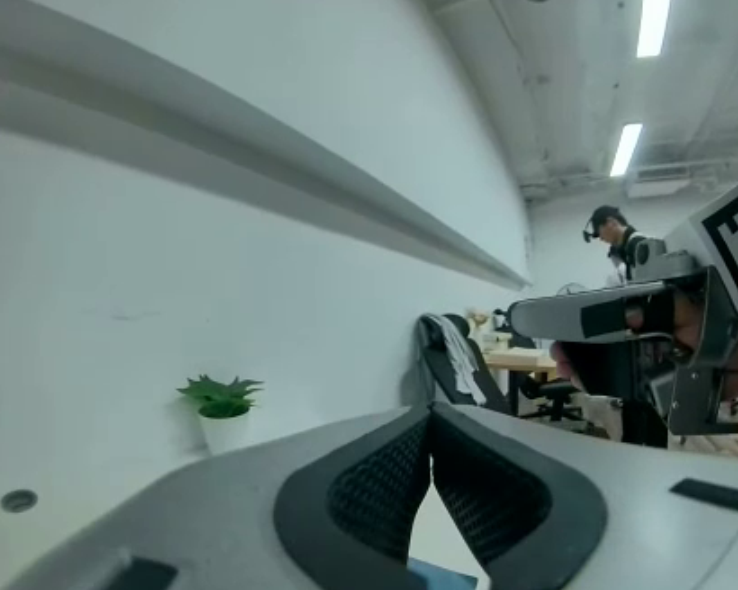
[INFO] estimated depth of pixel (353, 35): 0.7 m
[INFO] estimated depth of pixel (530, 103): 2.0 m
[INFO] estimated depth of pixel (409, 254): 1.3 m
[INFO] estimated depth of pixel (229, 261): 0.6 m
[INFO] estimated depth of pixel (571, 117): 2.2 m
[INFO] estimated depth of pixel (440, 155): 1.2 m
